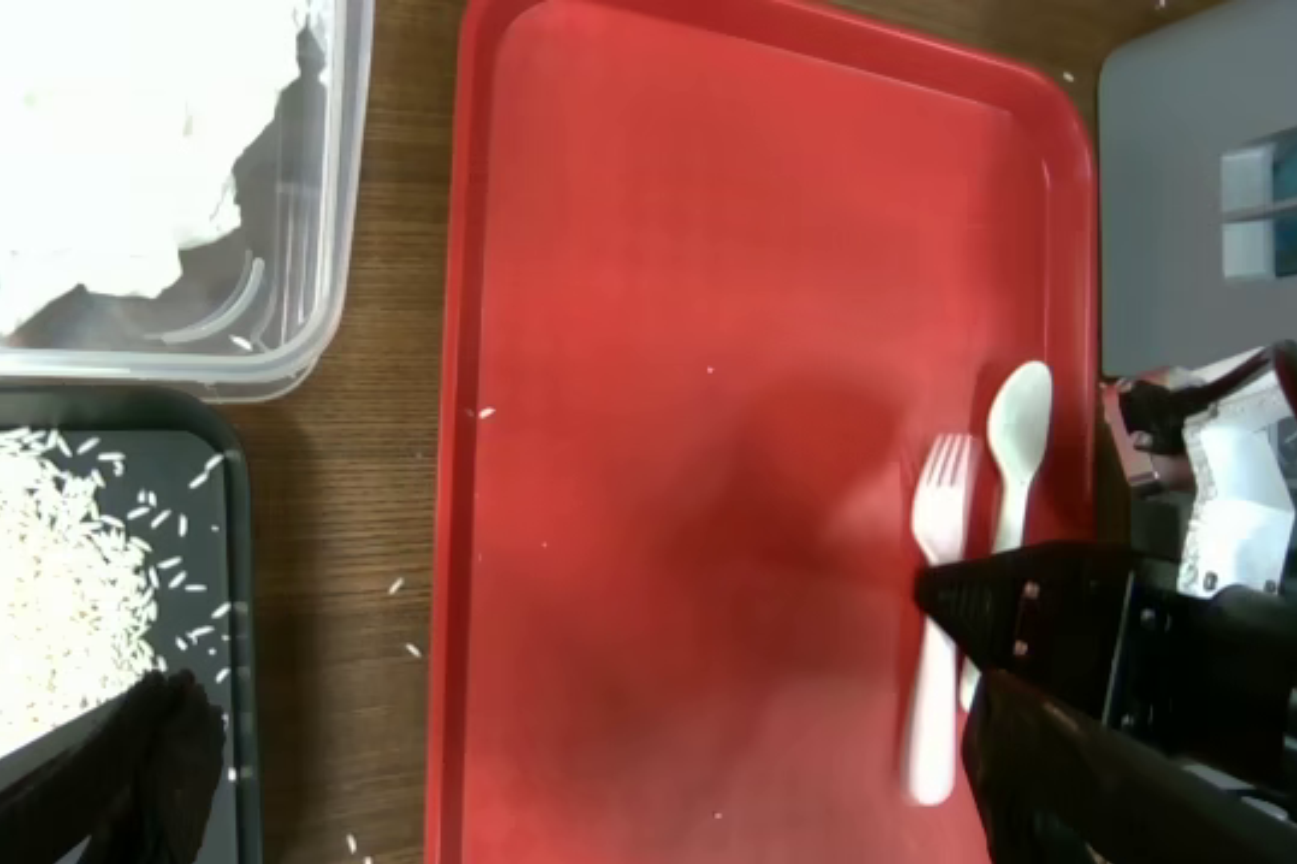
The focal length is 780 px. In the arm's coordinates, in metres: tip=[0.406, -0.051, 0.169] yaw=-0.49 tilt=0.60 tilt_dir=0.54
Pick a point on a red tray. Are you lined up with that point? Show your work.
Red tray: pixel (771, 241)
Spot straight below the gripper: (412, 558)
Gap right in the image ≈ 0.139 m
Gap up in the image ≈ 0.125 m
Image right, in the arm's axes = (cos(yaw), sin(yaw)) = (cos(-0.49), sin(-0.49)) = (0.882, -0.471)
Image up, in the arm's axes = (-sin(yaw), cos(yaw)) = (0.471, 0.882)
Move = gap right * image right + gap up * image up = 0.139 * (0.882, -0.471) + 0.125 * (0.471, 0.882) = (0.181, 0.045) m
Target = tip + move = (0.406, -0.051) + (0.181, 0.045) = (0.587, -0.006) m
Distance to move = sqrt(0.181^2 + 0.045^2) = 0.187 m
Lined up (within 0.02 m)? 0.187 >= 0.02, so no
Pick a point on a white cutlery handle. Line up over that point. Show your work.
White cutlery handle: pixel (932, 720)
Spot straight below the gripper: (412, 558)
Gap right in the image ≈ 0.217 m
Gap up in the image ≈ -0.073 m
Image right, in the arm's axes = (cos(yaw), sin(yaw)) = (cos(-0.49), sin(-0.49)) = (0.882, -0.471)
Image up, in the arm's axes = (-sin(yaw), cos(yaw)) = (0.471, 0.882)
Move = gap right * image right + gap up * image up = 0.217 * (0.882, -0.471) + (-0.073) * (0.471, 0.882) = (0.157, -0.167) m
Target = tip + move = (0.406, -0.051) + (0.157, -0.167) = (0.563, -0.218) m
Distance to move = sqrt(0.157^2 + (-0.167)^2) = 0.229 m
Lined up before moving (within 0.02 m)? 0.229 >= 0.02, so no
